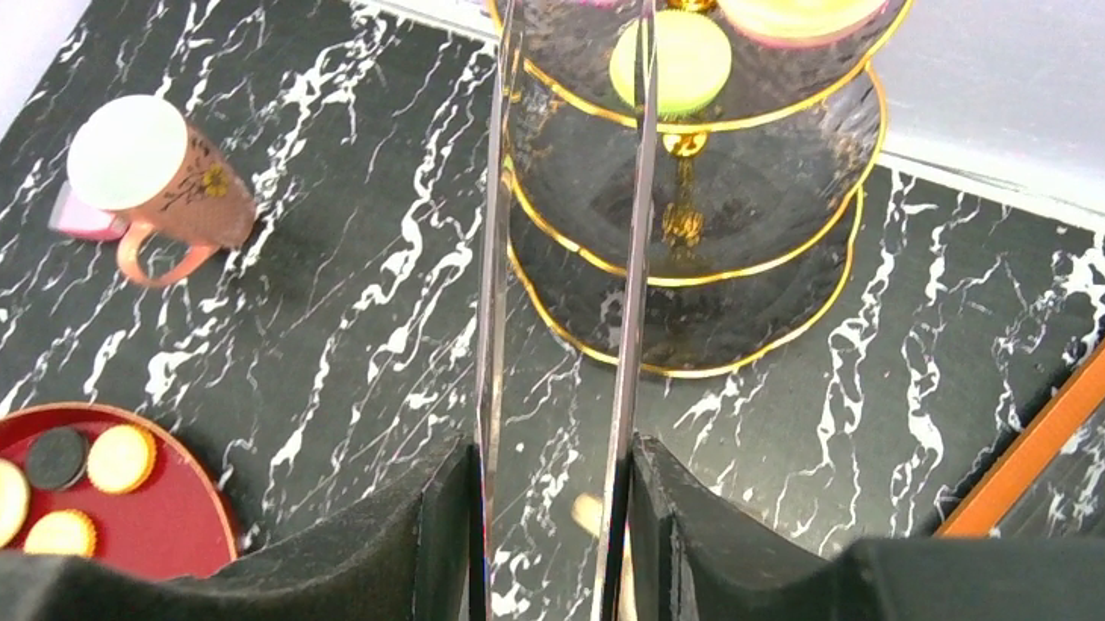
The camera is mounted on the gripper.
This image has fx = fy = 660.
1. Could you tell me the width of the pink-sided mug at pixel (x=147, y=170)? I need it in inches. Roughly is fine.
approximately 3 in
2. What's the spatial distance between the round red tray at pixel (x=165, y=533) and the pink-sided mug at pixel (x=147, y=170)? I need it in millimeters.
approximately 250 mm
